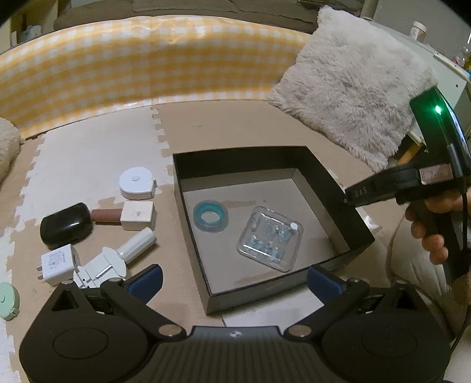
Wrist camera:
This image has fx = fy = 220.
What does the white tube measure across?
2.1 cm
Could you estimate how far the charger is from the camera?
18.3 cm
Out of the black mouse and the black open box, which is closer in?
The black mouse
